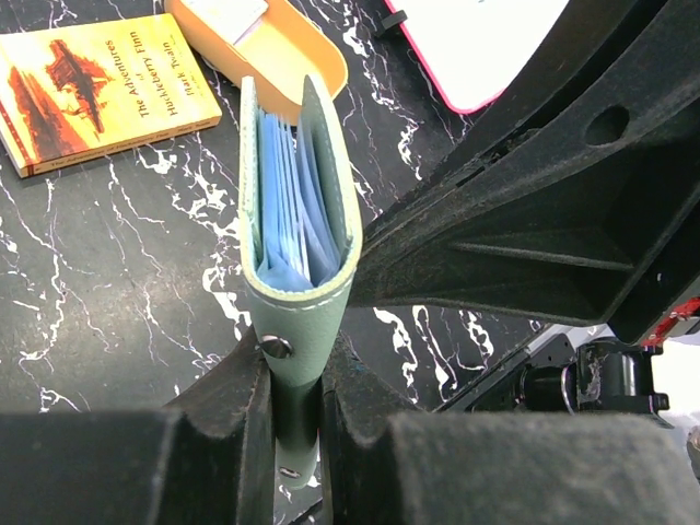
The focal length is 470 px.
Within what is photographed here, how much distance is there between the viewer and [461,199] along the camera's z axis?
0.124 meters

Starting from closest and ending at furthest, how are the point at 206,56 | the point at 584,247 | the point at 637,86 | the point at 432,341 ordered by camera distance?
the point at 637,86 → the point at 584,247 → the point at 206,56 → the point at 432,341

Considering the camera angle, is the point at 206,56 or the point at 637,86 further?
the point at 206,56

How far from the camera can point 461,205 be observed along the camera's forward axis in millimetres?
123

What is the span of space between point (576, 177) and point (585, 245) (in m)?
0.021

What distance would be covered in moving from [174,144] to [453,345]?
34.9 centimetres

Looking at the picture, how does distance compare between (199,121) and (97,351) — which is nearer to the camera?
(97,351)

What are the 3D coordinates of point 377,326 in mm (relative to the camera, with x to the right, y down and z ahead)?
(27, 64, 474)

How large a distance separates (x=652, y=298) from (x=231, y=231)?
342mm

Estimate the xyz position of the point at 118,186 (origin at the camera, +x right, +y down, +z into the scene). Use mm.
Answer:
(-191, -63, 374)

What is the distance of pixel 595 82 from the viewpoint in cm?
11.0

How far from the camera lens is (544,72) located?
124 millimetres

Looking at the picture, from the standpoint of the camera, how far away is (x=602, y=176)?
0.413 ft

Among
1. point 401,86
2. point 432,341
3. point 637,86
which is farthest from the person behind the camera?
point 401,86

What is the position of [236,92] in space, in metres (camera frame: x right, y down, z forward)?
(-0.113, -0.170, 0.464)

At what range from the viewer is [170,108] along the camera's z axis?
1.304ft

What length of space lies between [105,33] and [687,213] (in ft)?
1.417

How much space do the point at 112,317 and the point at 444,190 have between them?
303mm

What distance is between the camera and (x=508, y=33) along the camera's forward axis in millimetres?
568

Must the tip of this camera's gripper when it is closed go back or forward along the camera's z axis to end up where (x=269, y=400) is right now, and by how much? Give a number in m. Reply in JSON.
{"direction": "back", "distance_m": 0.057}

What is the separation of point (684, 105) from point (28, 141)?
0.383 meters

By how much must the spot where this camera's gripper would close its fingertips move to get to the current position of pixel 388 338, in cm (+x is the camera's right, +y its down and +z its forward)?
(5.4, 5.7, 32.9)

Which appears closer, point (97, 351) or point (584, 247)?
point (584, 247)

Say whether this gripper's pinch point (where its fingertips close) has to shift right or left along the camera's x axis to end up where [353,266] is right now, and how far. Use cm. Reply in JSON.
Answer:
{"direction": "right", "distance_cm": 1.7}

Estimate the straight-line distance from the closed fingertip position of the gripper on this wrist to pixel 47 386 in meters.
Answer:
0.260

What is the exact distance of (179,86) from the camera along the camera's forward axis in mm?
408

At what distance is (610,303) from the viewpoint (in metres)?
0.142
